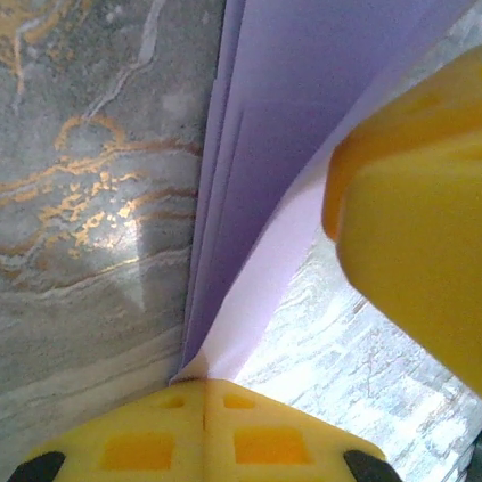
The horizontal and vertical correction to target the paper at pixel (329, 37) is 22 millimeters to the right and 70 millimeters up.
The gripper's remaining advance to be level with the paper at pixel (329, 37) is 15 millimeters.
